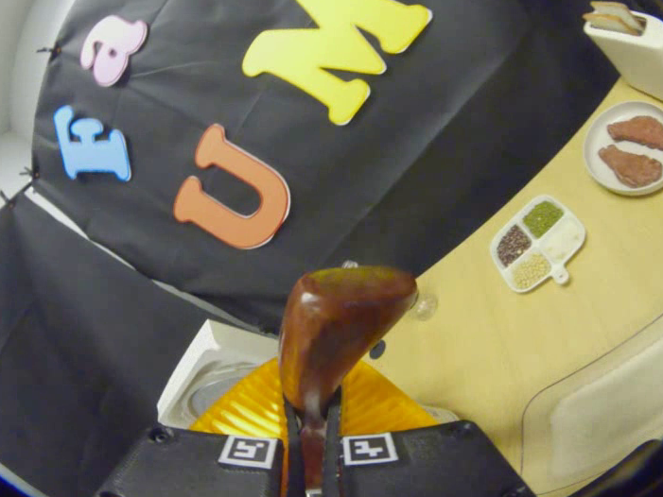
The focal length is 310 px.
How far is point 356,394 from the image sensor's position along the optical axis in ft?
0.337

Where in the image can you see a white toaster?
(649,58)

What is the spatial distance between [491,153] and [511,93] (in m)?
0.165

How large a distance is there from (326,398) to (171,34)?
2.830 feet

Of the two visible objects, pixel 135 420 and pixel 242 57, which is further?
pixel 135 420

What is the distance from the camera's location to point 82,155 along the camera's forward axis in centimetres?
67.9

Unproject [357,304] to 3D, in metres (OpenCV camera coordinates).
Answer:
(0.006, 0.015, 0.069)

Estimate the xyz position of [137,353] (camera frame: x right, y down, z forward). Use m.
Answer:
(-0.630, 0.411, 0.800)

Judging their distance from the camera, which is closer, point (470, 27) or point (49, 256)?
point (470, 27)

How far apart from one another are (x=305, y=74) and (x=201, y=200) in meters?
0.452

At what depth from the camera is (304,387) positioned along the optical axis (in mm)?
90

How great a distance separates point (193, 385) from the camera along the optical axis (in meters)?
0.271

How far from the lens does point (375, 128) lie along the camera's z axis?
23.63 inches

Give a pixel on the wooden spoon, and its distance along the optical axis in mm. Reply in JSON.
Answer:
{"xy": [338, 329], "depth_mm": 72}

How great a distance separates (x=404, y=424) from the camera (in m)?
0.082

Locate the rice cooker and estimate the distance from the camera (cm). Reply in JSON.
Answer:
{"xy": [197, 368], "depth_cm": 25.2}

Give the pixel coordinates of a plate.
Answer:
[634,148]

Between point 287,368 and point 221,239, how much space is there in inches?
30.56

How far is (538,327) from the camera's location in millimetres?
362

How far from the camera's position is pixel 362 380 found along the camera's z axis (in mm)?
113

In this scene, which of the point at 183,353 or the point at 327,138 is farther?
the point at 183,353

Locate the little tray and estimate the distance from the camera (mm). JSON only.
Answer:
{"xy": [539, 243], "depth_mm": 428}
